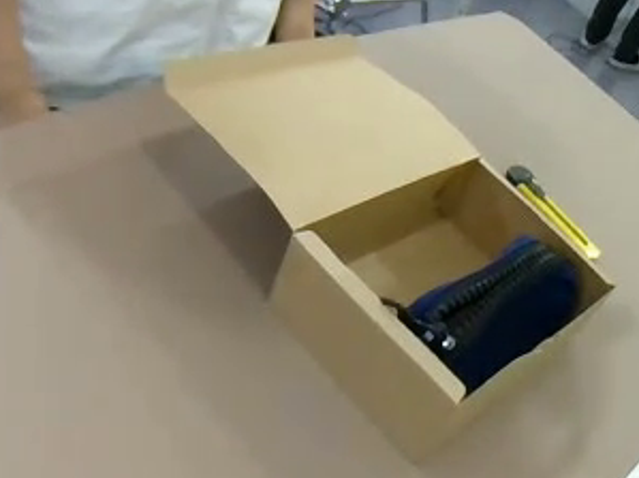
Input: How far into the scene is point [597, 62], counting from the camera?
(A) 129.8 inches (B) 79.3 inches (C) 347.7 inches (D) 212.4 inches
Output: (A) 129.8 inches
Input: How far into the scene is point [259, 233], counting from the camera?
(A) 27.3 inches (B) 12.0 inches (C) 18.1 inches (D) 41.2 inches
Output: (A) 27.3 inches
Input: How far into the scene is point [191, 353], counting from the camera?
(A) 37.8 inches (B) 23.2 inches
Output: (B) 23.2 inches
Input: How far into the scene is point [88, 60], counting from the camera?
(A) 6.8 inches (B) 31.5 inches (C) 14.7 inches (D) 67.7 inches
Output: (B) 31.5 inches
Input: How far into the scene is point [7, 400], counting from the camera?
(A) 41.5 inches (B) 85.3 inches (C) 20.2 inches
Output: (C) 20.2 inches
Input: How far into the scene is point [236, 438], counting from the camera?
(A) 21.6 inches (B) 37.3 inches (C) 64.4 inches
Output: (A) 21.6 inches
